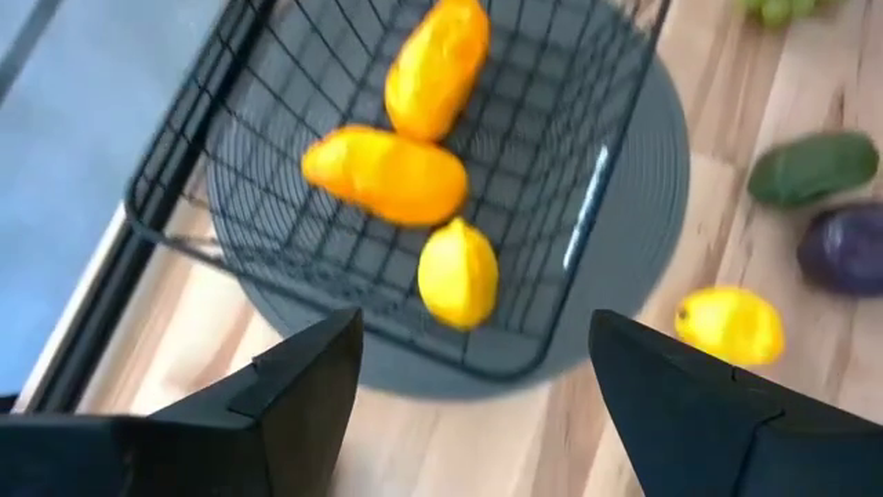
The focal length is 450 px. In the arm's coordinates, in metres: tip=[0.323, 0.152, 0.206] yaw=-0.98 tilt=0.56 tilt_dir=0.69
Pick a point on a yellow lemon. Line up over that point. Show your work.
Yellow lemon: pixel (727, 322)
Spot straight below the gripper: (479, 342)
Error right in the image ≈ 0.154 m
Error up in the image ≈ 0.011 m
Image right, in the arm's axes = (cos(yaw), sin(yaw)) = (cos(-0.98), sin(-0.98)) = (0.557, -0.830)
Image up, in the arm's axes = (-sin(yaw), cos(yaw)) = (0.830, 0.557)
Move = error right * image right + error up * image up = 0.154 * (0.557, -0.830) + 0.011 * (0.830, 0.557) = (0.095, -0.122) m
New position = tip + move = (0.323, 0.152) + (0.095, -0.122) = (0.418, 0.030) m
Distance to move = sqrt(0.095^2 + (-0.122)^2) = 0.155 m
Lined up before moving (within 0.02 m)? 0.155 >= 0.02, so no
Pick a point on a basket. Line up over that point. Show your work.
Basket: pixel (283, 83)
Spot straight below the gripper: (479, 342)
Error right in the image ≈ -0.156 m
Error up in the image ≈ 0.207 m
Image right, in the arm's axes = (cos(yaw), sin(yaw)) = (cos(-0.98), sin(-0.98)) = (0.557, -0.830)
Image up, in the arm's axes = (-sin(yaw), cos(yaw)) = (0.830, 0.557)
Move = error right * image right + error up * image up = -0.156 * (0.557, -0.830) + 0.207 * (0.830, 0.557) = (0.085, 0.245) m
New position = tip + move = (0.323, 0.152) + (0.085, 0.245) = (0.408, 0.397) m
Distance to move = sqrt(0.085^2 + 0.245^2) = 0.259 m
Lined up before moving (within 0.02 m)? 0.259 >= 0.02, so no
